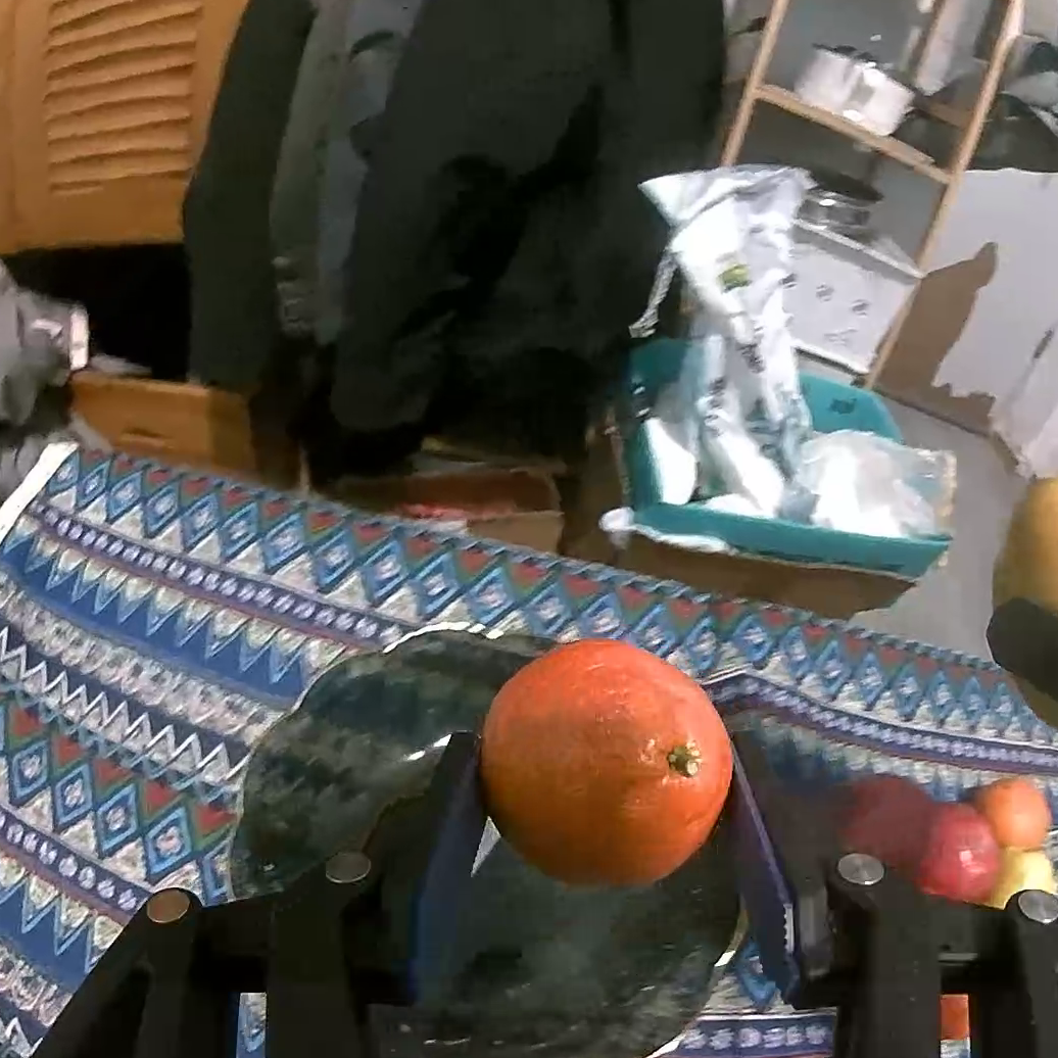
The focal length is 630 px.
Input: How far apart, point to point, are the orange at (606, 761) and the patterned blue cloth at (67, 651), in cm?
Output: Somewhere around 38.7 cm.
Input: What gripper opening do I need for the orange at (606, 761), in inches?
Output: 1.7 in
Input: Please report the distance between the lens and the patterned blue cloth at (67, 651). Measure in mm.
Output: Looks like 288 mm.
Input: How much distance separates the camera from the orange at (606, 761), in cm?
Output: Somewhere near 9.5 cm.
